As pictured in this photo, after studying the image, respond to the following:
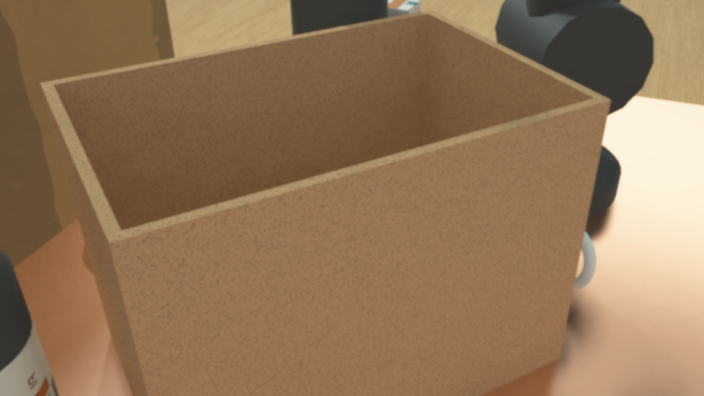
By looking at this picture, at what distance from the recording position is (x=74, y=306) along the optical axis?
612mm

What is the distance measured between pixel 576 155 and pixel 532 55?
0.222m

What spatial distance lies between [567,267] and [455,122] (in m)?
0.154

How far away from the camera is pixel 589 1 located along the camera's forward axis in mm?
613

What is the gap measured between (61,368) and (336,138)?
280 mm

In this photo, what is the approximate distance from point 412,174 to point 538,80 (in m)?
0.148

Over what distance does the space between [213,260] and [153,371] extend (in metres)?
0.068

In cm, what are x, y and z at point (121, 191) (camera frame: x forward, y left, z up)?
(51.9, 16.6, 0.5)

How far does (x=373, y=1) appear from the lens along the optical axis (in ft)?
2.000

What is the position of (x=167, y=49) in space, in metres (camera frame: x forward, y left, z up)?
(1.214, 0.311, 0.251)

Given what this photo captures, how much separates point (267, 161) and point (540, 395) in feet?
0.900

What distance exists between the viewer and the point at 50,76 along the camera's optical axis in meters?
0.983

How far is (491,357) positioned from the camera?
502 millimetres

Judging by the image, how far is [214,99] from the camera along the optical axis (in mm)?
519

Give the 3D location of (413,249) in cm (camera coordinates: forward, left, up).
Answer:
(40.9, -3.5, -3.0)

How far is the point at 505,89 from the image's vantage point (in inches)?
20.02

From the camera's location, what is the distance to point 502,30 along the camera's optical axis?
2.303ft

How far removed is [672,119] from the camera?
0.893 meters
